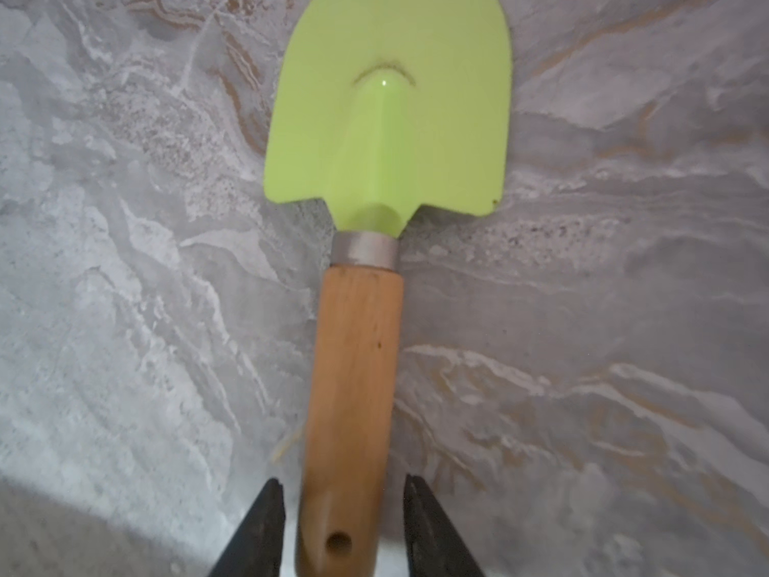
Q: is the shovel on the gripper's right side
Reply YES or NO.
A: YES.
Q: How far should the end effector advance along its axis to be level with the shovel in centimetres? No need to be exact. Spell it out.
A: Four centimetres.
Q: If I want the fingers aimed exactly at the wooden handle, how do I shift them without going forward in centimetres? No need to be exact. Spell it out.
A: Right: zero centimetres, up: three centimetres.
